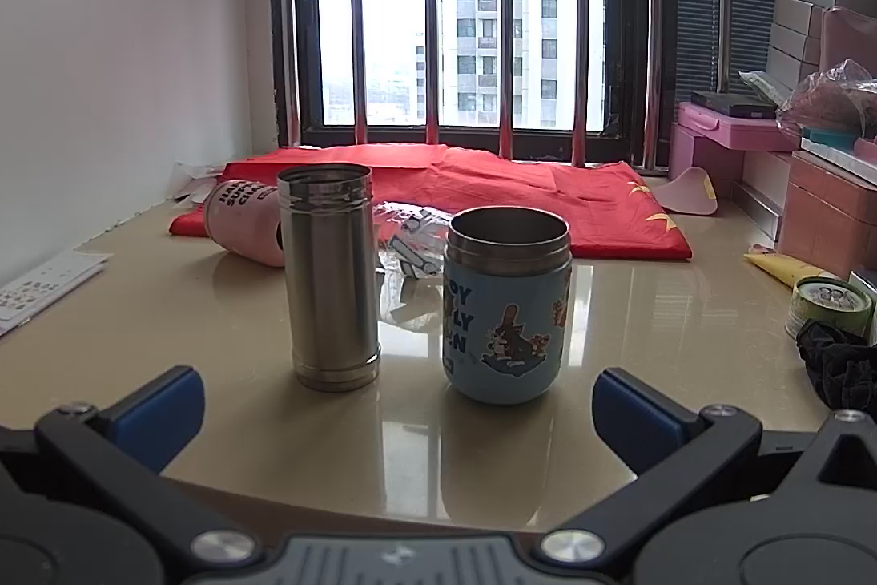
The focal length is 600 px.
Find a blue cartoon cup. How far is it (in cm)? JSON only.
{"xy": [507, 269], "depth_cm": 34.4}
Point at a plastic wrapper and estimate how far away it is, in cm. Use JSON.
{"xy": [845, 99], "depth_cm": 51.7}
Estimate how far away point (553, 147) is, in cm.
112.1
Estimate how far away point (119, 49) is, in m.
0.767
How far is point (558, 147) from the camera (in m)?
1.119
